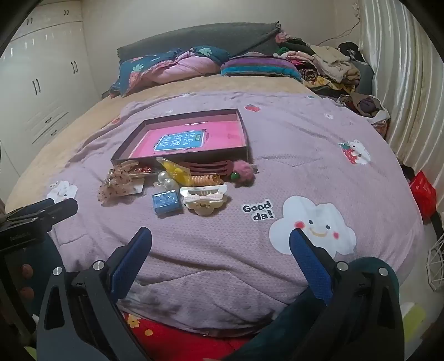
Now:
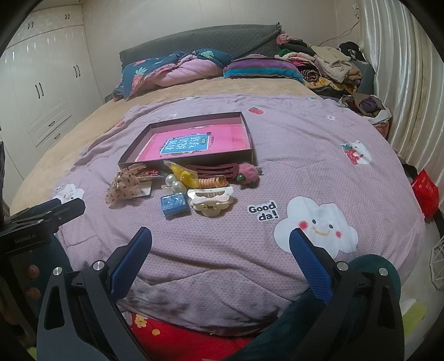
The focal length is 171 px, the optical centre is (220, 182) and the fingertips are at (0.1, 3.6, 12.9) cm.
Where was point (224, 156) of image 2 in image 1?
[219, 153]
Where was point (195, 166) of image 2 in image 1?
[189, 163]
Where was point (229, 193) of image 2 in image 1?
[223, 192]
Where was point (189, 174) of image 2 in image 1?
[181, 172]
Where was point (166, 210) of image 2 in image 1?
[158, 208]
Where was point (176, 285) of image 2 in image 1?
[167, 285]
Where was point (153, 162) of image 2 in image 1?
[146, 159]
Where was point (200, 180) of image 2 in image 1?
[193, 177]
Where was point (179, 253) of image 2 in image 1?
[170, 253]
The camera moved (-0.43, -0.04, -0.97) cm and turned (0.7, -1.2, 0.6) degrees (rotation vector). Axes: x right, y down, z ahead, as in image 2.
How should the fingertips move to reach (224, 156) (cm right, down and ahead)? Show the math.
In image 1: (219, 153)
Lens distortion: small
Corrected for the turn = (219, 153) rotated by (-0.7, 1.2, -0.6) degrees = (222, 155)
Disparity in x = 222 - 224 = -2 px, too small to triangulate
Estimated depth ≈ 32.8 cm
Right of the camera = (x - centre x) · depth / focal length = (224 - 220) · 32.8 / 171 = 0.8 cm
Down from the camera = (y - centre y) · depth / focal length = (156 - 182) · 32.8 / 171 = -5.0 cm
From the fingertips = (right, down, depth) - fingertips = (0.8, -5.0, 32.8) - (0.1, 3.6, 12.9) = (0.7, -8.6, 19.9) cm
Would closing now pinch that exact spot? no
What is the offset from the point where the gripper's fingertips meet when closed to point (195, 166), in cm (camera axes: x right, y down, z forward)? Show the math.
In image 1: (189, 163)
Lens distortion: small
Corrected for the turn = (189, 163) rotated by (-0.7, 1.2, -0.6) degrees = (193, 165)
Disparity in x = 193 - 195 = -2 px, too small to triangulate
Estimated depth ≈ 33.1 cm
Right of the camera = (x - centre x) · depth / focal length = (195 - 220) · 33.1 / 171 = -4.8 cm
Down from the camera = (y - centre y) · depth / focal length = (166 - 182) · 33.1 / 171 = -3.1 cm
From the fingertips = (right, down, depth) - fingertips = (-4.8, -3.1, 33.1) - (0.1, 3.6, 12.9) = (-4.9, -6.7, 20.2) cm
Would closing now pinch that exact spot? no
